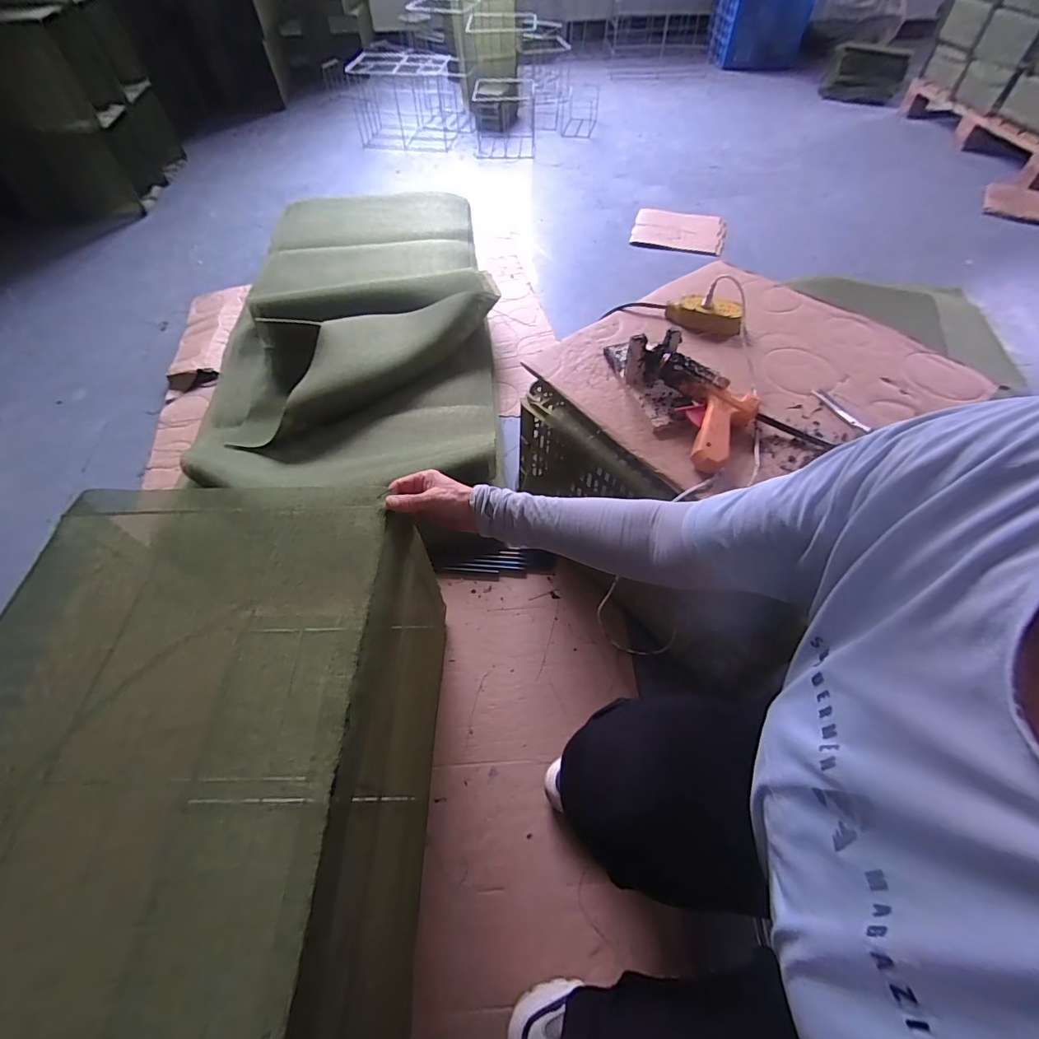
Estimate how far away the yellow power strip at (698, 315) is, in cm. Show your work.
Endpoints: (664, 309), (742, 322)
Real span ≈ 14.1 cm
Span in the image = √((742 - 664)² + (322 - 309)²) = 79 px
Focal length ≈ 460 px
Distance from the camera = focal length · real span / span in the image = 460 · 14.1 / 79 = 82.1 cm
